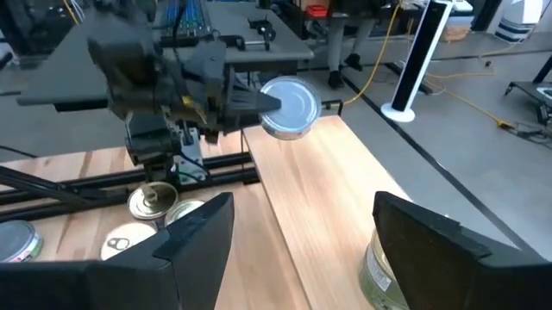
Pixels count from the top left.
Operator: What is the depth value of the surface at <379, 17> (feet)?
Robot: Roughly 7.0 ft
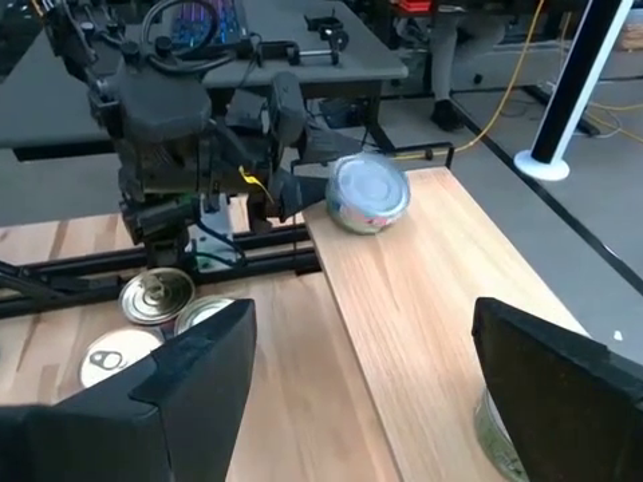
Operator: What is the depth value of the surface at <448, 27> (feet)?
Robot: Roughly 7.7 ft
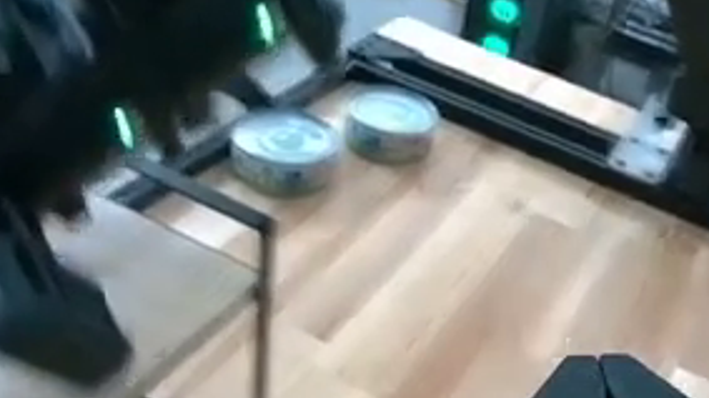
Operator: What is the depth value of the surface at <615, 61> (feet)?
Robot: Roughly 8.7 ft
